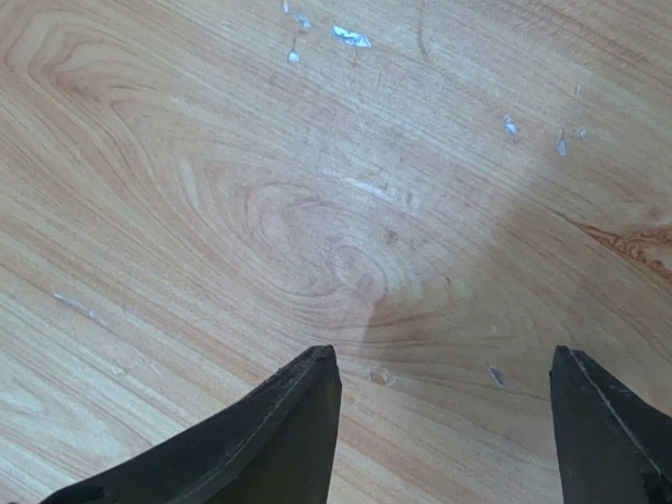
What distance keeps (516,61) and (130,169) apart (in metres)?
0.095

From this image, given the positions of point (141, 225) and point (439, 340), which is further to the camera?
point (141, 225)

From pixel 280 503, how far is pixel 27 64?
13.0cm

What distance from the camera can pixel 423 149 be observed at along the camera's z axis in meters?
0.147

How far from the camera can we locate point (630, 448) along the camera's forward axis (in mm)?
83

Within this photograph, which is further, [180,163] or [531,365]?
[180,163]

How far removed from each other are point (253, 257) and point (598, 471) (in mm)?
99

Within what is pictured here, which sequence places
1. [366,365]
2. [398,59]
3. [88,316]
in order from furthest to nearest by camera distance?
[88,316] > [366,365] > [398,59]

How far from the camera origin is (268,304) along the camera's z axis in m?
0.171

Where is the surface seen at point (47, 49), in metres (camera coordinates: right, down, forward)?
(-0.066, -0.047, 0.177)

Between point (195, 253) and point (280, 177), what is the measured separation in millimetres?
30

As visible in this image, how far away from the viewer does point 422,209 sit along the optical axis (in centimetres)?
15.1

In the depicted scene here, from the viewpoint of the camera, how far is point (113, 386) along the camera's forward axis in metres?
0.196

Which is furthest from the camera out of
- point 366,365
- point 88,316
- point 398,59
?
point 88,316

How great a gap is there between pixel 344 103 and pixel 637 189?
63 mm

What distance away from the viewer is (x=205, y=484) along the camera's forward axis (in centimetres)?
7.8

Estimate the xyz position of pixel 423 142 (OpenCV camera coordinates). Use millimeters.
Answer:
(19, -23, 147)

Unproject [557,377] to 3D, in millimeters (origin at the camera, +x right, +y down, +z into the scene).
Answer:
(43, 24, 130)

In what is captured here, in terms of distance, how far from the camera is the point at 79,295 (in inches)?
7.58

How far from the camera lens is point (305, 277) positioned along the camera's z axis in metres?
0.166

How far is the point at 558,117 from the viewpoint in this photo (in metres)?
0.135

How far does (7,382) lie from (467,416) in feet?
0.435
